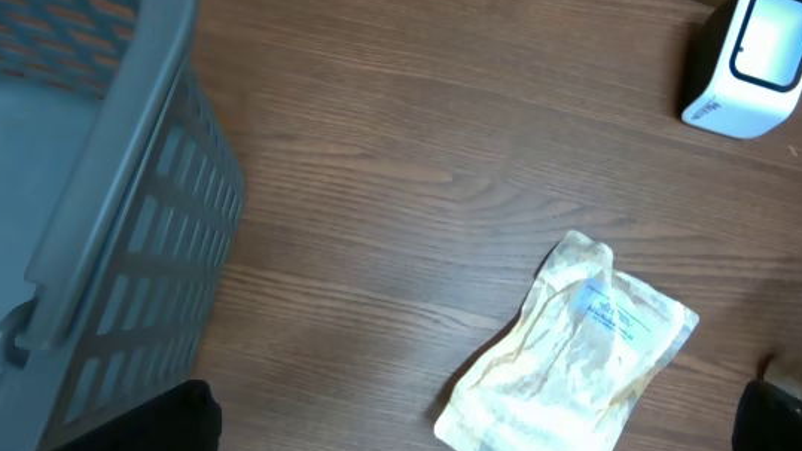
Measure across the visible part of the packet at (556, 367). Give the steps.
Actual span ~ 12.3 cm
Endpoints: (509, 333), (626, 417)
Span in pixels = sqrt((626 - 509)**2 + (417 - 333)**2) = 144 px
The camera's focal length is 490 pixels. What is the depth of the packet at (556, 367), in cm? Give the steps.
Depth = focal length * actual span / span in pixels = 490 * 12.3 / 144 = 41.9 cm
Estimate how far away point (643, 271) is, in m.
0.47
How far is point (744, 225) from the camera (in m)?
0.49
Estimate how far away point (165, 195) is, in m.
0.24
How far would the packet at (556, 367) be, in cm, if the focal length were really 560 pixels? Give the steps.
Depth = focal length * actual span / span in pixels = 560 * 12.3 / 144 = 47.8 cm
